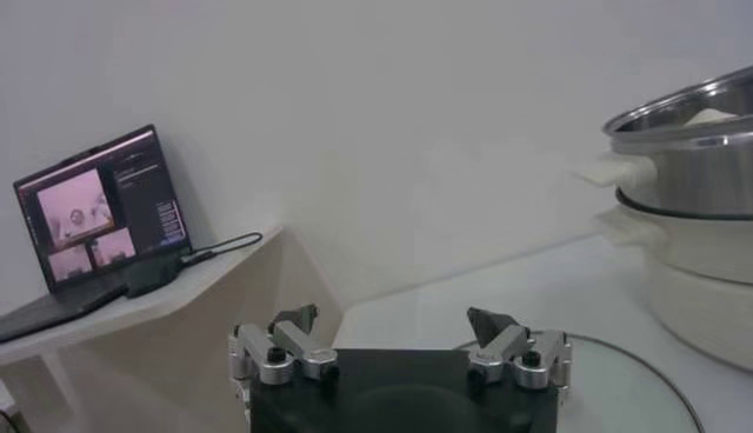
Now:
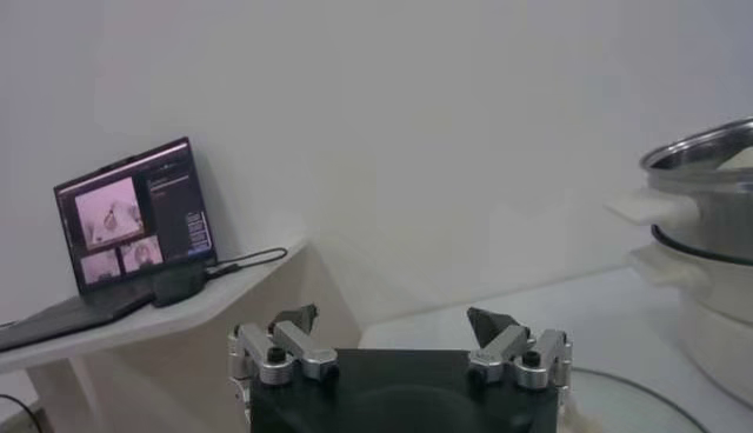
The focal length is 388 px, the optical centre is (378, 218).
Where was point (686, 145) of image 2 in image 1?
[647, 110]
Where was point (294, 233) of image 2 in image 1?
[269, 218]
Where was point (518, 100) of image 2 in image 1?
[487, 74]
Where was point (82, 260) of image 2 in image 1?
[50, 257]
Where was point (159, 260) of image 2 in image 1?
[132, 253]
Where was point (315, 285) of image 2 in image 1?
[293, 268]
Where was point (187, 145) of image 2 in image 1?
[153, 132]
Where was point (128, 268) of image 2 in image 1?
[100, 263]
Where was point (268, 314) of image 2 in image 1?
[248, 301]
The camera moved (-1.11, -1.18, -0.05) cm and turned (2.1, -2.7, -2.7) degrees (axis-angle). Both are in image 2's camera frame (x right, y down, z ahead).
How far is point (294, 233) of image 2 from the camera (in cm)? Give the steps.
Same point in image 1: (269, 218)
Lens distortion: small
With the camera's turn undone = (269, 218) rotated by (-2.1, 2.7, 2.7) degrees = (288, 227)
Shift in x = 288 − 294 = -6 px, too small to triangulate
Depth by eye ≈ 79.2 cm
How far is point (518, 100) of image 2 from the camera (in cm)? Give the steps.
Same point in image 1: (487, 74)
Lens distortion: small
With the camera's turn undone = (487, 74) rotated by (-2.1, 2.7, 2.7) degrees = (512, 94)
Shift in x = 512 − 518 = -6 px, too small to triangulate
Depth by eye ≈ 66.7 cm
